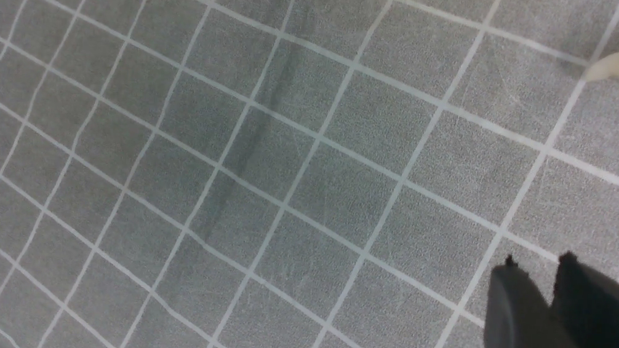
Can you tell how far point <115, 24> is from the camera in inches? 13.6 in
Distance of point <331, 96> from camera < 20 in? (Y/N) Y
From the camera, how far is point <62, 21> in inches? 14.4 in
What depth does the camera see point <263, 302> at in inches? 11.0 in
Now find how far point <62, 21> is from point <441, 82>. Measure in inches. 9.9 in
